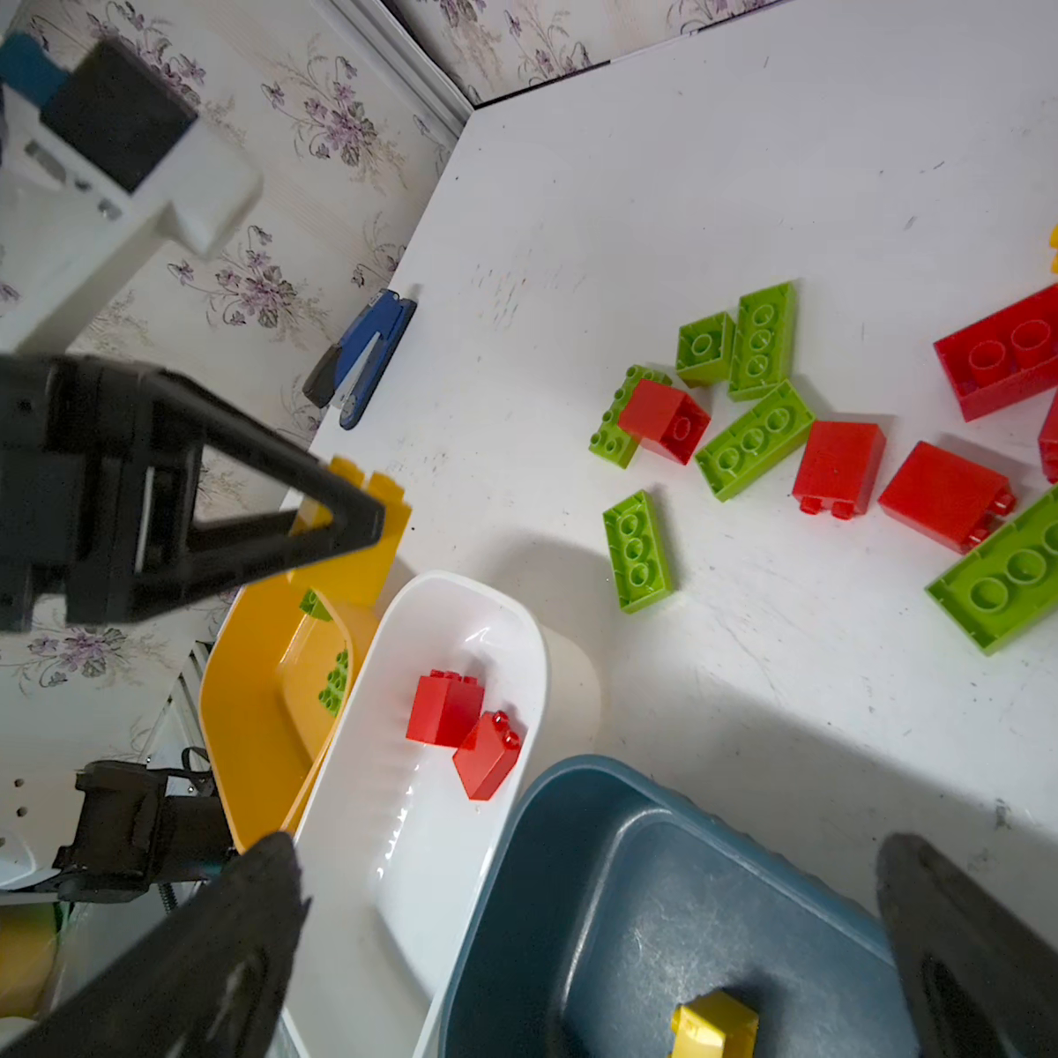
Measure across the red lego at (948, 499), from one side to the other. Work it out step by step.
Physical size: about 3.4 cm
Opposite edges: (929, 536), (969, 460)
Size in the image = sqrt((969 - 929)^2 + (536 - 460)^2) = 86 px
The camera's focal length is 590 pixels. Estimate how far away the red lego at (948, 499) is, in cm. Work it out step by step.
Distance = focal length * physical size / size in the image = 590 * 3.4 / 86 = 23.3 cm
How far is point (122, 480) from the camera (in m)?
0.162
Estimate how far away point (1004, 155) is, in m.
0.299
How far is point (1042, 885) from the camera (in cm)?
20.4
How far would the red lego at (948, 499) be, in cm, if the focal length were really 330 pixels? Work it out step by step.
Distance = focal length * physical size / size in the image = 330 * 3.4 / 86 = 13.0 cm
